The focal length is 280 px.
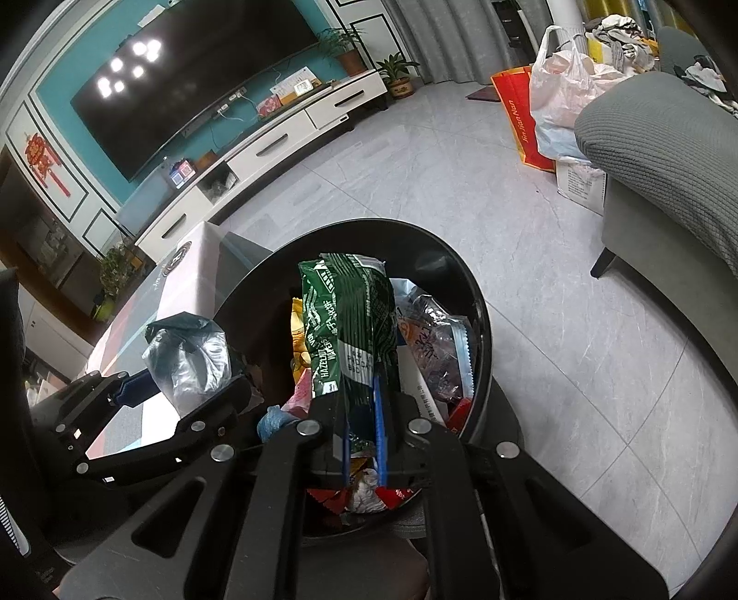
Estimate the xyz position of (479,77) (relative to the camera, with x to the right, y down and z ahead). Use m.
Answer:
(0.830, -1.615, 1.469)

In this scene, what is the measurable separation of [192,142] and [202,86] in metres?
0.423

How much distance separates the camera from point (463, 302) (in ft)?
0.541

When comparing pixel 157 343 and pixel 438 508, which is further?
pixel 157 343

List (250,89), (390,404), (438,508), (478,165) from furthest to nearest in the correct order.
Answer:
(250,89) > (478,165) > (390,404) > (438,508)

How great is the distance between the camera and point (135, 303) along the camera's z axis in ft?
1.441

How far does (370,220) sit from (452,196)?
30.45 inches

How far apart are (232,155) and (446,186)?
135.6cm

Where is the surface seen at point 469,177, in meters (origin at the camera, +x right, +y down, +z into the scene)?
(0.371, -0.434, 0.897)

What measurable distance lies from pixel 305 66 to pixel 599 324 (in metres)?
2.251

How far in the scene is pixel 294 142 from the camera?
5.296 ft

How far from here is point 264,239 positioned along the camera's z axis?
4.199 ft

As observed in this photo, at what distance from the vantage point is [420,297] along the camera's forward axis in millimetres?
222

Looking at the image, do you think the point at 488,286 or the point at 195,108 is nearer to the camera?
the point at 488,286

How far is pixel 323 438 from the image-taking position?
0.078 metres

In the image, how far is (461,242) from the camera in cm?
74.1

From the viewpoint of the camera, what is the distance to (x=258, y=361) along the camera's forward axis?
25.4cm

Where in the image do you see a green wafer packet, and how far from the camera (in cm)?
[351,314], 12.3 cm
